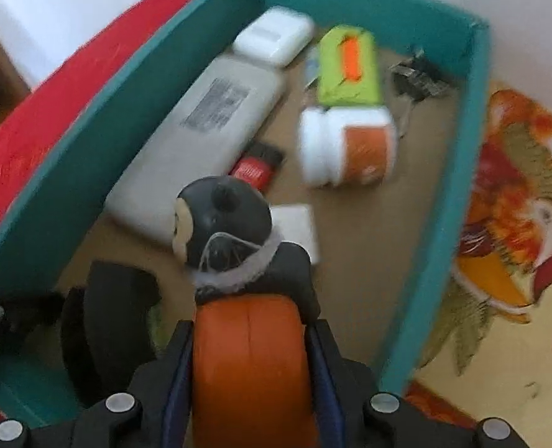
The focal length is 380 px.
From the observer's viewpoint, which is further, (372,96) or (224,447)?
(372,96)

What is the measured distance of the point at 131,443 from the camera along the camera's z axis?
0.221ft

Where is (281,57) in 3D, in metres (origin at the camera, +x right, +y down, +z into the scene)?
(0.005, -0.114, 0.246)

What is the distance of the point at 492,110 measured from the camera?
0.801 feet

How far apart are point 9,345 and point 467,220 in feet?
0.888

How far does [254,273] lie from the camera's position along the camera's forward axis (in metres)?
0.121

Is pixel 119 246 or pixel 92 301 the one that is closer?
pixel 92 301

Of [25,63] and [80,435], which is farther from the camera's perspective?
[25,63]

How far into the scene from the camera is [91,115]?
0.181 metres

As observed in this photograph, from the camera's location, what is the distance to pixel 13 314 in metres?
0.154

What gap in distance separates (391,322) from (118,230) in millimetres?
156

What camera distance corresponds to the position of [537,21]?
0.189m

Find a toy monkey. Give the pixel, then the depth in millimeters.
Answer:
[224, 219], 118 millimeters

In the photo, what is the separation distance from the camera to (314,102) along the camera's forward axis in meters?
0.237

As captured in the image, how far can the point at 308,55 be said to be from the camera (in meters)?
0.261

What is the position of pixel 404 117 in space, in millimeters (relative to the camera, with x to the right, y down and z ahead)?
(85, -69, 235)

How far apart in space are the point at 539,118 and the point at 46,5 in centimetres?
71.2

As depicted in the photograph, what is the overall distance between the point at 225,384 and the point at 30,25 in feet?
2.686
